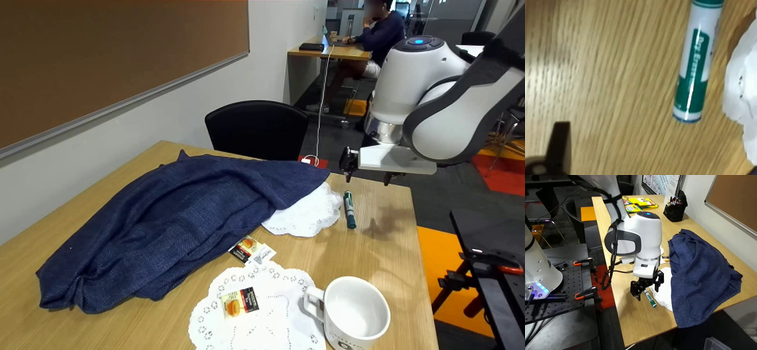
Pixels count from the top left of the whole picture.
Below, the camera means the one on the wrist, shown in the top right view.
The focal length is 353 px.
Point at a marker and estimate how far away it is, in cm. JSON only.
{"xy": [697, 46], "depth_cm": 20.9}
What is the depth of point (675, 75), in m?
0.230
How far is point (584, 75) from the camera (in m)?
0.229
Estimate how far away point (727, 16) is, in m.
0.207
